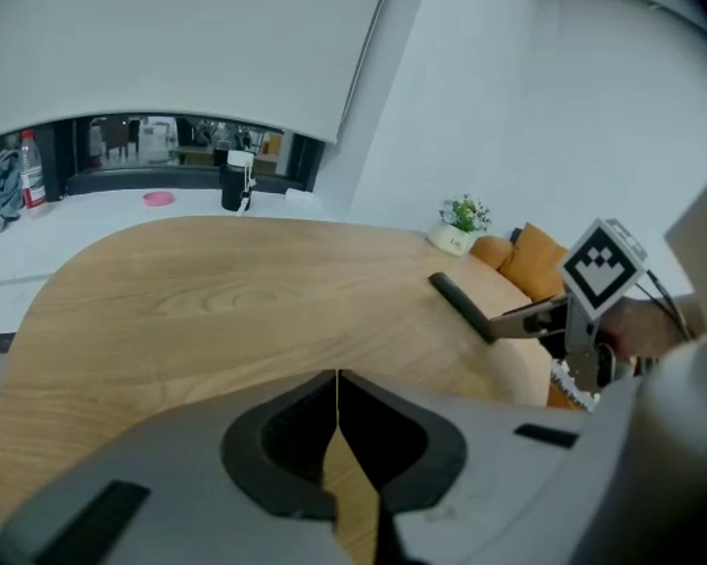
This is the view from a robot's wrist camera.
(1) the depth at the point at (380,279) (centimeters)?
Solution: 30.1 centimeters
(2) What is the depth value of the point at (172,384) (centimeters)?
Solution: 9.4 centimeters
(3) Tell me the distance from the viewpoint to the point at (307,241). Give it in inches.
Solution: 12.6 inches
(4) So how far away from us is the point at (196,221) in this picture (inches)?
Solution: 9.8 inches
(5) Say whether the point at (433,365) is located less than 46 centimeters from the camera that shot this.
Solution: yes
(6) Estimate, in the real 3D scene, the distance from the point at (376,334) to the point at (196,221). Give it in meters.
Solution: 0.312 meters
